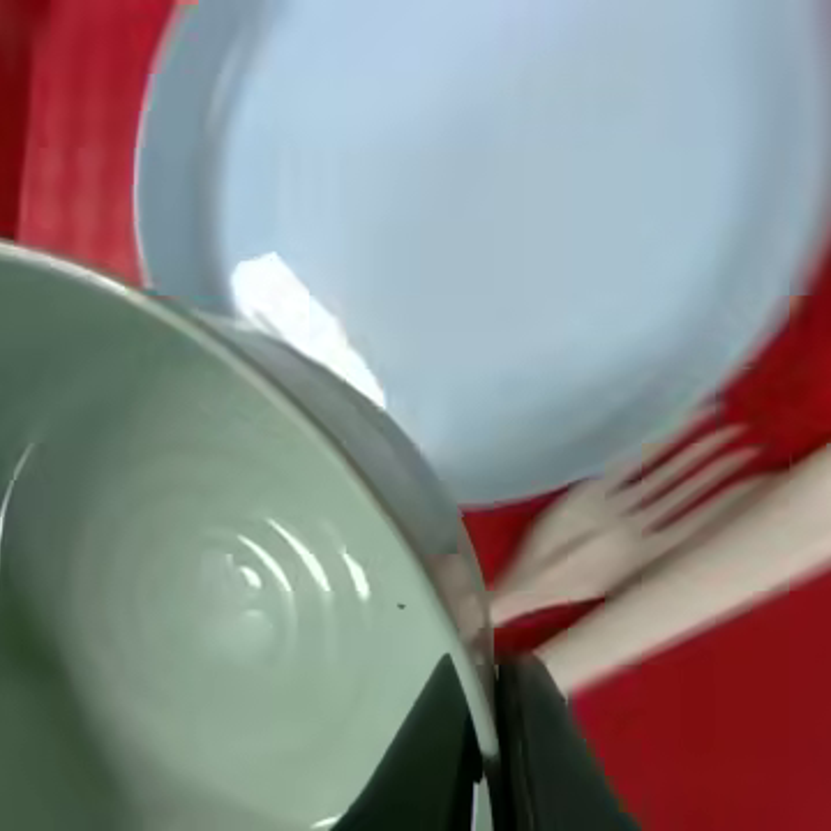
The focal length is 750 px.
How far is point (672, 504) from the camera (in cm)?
16.7
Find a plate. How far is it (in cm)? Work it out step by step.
Position in the image: (495, 231)
Edge pixels: (139, 252), (813, 252)
Apparent span = 813 - 139 = 674 px
Actual span ~ 16.3 cm
Depth = focal length * actual span / apparent span = 750 * 16.3 / 674 = 18.1 cm
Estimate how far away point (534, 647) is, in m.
0.171
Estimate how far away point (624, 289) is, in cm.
17.2
